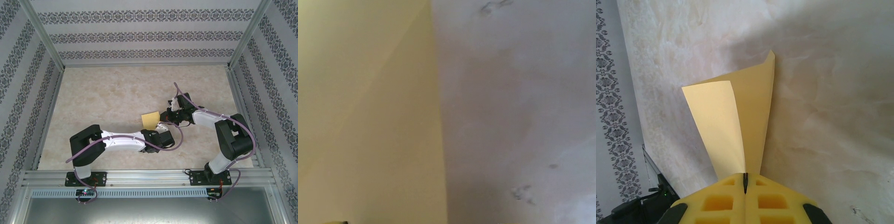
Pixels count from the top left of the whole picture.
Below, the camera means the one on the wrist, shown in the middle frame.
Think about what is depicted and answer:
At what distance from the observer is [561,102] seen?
4.74 inches

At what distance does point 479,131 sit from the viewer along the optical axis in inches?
4.88

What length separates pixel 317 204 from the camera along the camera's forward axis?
0.129 metres

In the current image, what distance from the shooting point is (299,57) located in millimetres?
137

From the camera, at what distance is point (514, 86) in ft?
0.406

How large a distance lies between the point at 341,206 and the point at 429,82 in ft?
0.225

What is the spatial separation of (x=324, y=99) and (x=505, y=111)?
0.268 ft

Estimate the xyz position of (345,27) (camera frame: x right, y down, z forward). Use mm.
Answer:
(-47, -39, 135)

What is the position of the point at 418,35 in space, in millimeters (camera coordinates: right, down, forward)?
(-13, -34, 131)

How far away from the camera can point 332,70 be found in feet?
0.439

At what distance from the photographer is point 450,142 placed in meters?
0.125

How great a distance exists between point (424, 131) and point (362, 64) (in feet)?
0.137

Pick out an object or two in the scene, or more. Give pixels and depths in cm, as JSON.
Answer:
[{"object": "yellow paper sheet", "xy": [300, 62], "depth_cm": 13.7}, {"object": "marble-patterned tabletop", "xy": [559, 62], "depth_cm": 12.2}]

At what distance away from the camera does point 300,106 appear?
0.442 feet

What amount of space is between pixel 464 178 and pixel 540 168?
0.031 meters
